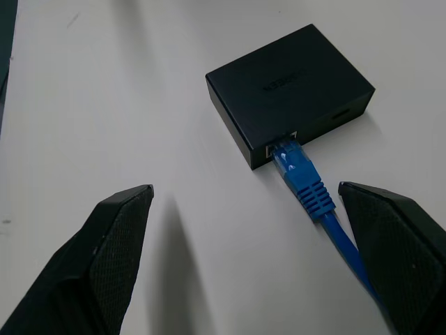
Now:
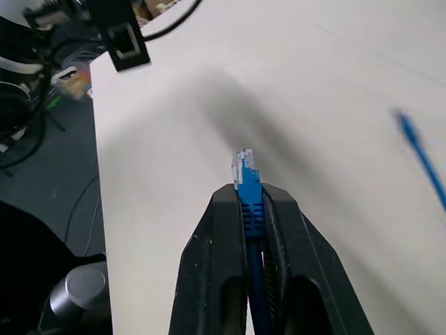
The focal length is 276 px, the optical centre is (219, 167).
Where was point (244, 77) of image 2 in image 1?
out of view
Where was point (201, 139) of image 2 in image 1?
out of view
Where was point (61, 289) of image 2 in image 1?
out of view
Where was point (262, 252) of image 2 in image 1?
on the gripper
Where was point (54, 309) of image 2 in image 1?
out of view
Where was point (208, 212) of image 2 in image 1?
on the gripper
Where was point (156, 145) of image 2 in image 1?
out of view
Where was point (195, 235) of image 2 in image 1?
on the gripper
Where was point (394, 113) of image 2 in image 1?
out of view
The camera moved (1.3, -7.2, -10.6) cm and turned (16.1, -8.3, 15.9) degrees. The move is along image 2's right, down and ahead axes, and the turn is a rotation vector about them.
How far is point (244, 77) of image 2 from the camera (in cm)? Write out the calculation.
Same point in image 1: out of view, so can't triangulate
Depth by eye ~ 37.9 cm
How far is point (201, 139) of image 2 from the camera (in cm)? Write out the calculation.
Same point in image 1: out of view, so can't triangulate
Depth by eye ~ 34.3 cm
